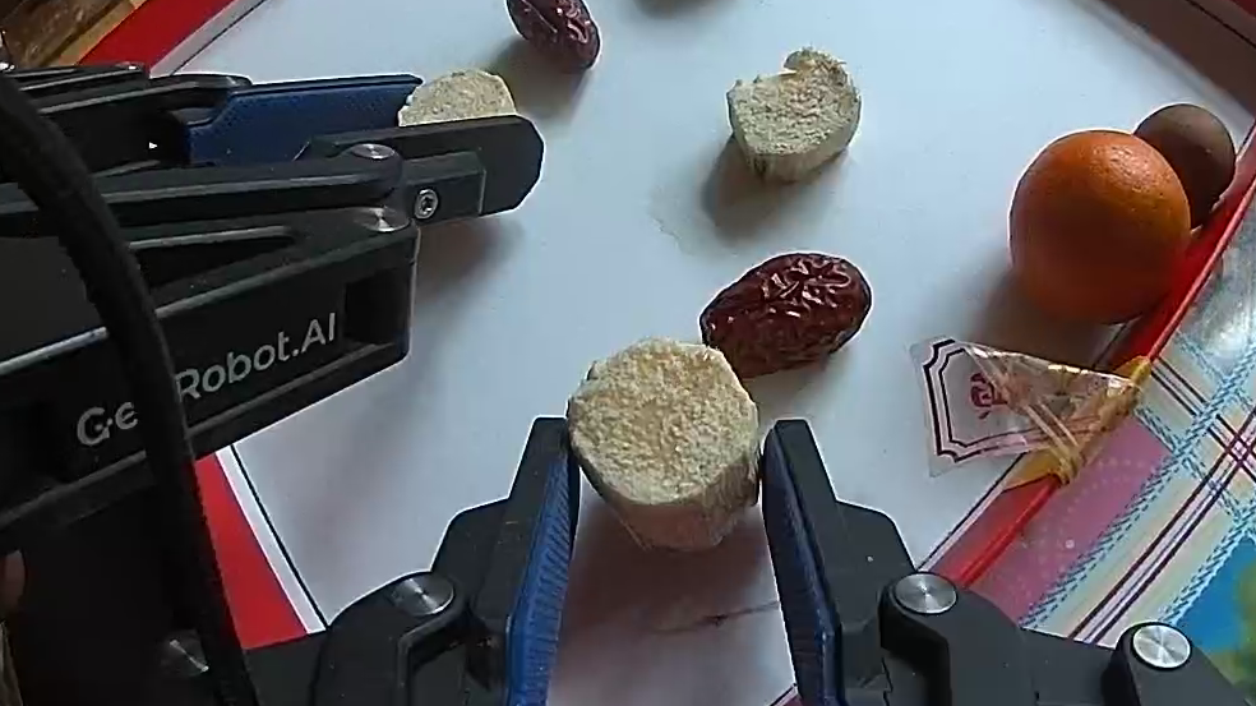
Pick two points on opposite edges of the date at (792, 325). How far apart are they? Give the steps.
Actual size ≈ 2.0 cm
Opposite edges: (759, 265), (814, 365)
Size in the image = √((814 − 759)² + (365 − 265)²) = 114 px
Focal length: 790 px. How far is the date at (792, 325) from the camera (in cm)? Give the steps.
Distance from the camera = focal length × actual size ÷ size in the image = 790 × 2.0 ÷ 114 = 13.9 cm
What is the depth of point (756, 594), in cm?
12.2
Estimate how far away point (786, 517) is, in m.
0.10
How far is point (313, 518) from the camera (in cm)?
14.0
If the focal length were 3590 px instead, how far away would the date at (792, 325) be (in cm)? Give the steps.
Distance from the camera = focal length × actual size ÷ size in the image = 3590 × 2.0 ÷ 114 = 63.0 cm
